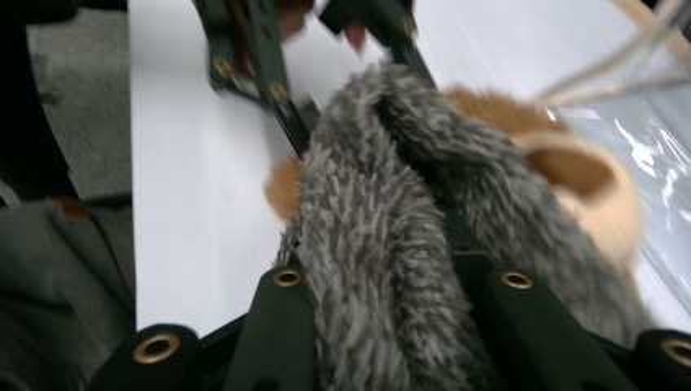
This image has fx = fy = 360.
Operator: What's the spatial distance between the grey fluffy scarf at (383, 269) and the spot at (563, 25)? Round it.
Robot: 42 centimeters
Operator: Who's farther from the camera here, the grey fluffy scarf at (383, 269) or the spot at (114, 31)?
Robot: the spot at (114, 31)
Operator: I wonder if the spot at (406, 326) is further away from the camera than the spot at (563, 25).
Robot: no
